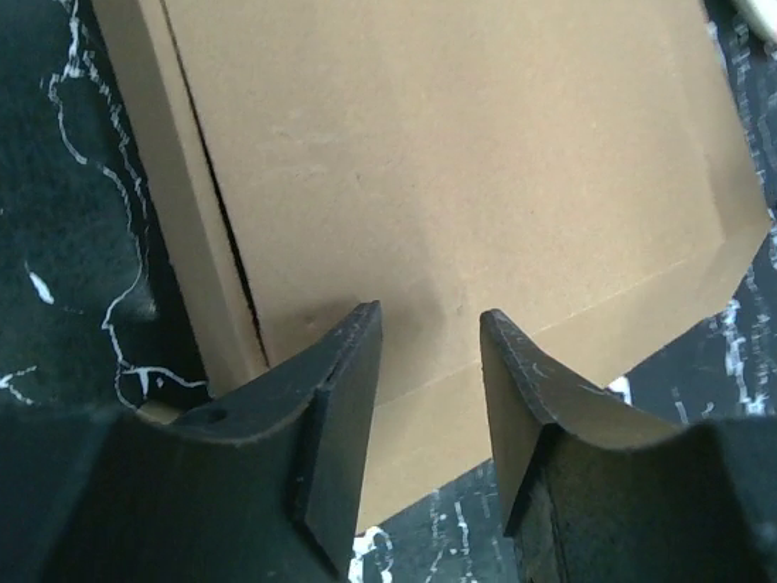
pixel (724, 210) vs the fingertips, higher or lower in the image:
higher
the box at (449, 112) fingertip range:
7.1 cm
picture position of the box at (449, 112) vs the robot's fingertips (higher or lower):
higher
